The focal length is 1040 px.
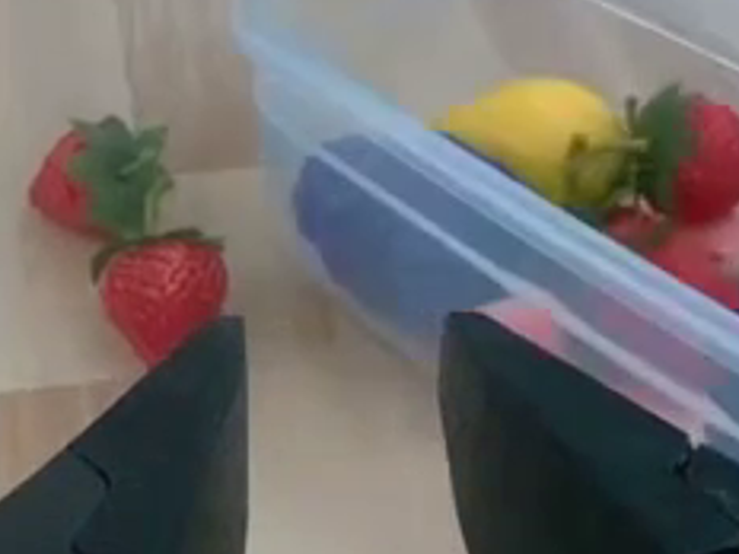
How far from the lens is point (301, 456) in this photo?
10.00 inches

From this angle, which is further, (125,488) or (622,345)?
(622,345)

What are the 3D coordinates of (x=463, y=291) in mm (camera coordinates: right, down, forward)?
(21, 3, 245)

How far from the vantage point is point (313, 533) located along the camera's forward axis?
0.241 metres

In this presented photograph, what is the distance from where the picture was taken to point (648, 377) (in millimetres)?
219

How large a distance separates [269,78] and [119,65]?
0.129 metres

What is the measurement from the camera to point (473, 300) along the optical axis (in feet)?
0.801

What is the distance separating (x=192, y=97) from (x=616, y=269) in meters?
0.184

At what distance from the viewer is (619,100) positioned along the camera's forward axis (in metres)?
0.315

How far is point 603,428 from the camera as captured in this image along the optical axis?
0.265 feet

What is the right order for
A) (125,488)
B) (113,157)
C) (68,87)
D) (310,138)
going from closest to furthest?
(125,488), (310,138), (113,157), (68,87)

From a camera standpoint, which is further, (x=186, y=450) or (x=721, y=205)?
(x=721, y=205)

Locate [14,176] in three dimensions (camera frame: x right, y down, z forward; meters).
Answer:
(-0.109, -0.030, 0.305)

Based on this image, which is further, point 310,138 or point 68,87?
point 68,87

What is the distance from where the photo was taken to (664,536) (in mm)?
65

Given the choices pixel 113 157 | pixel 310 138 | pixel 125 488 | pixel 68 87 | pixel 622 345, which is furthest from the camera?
pixel 68 87

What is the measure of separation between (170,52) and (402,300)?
14.5cm

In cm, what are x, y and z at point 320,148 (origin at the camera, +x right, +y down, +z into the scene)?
(-1.2, -3.1, 24.6)

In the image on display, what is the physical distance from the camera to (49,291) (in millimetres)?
277

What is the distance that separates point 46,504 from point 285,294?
22.3cm

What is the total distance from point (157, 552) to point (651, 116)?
0.800ft

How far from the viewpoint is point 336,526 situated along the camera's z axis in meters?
0.243

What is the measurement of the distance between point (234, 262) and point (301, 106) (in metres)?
0.067
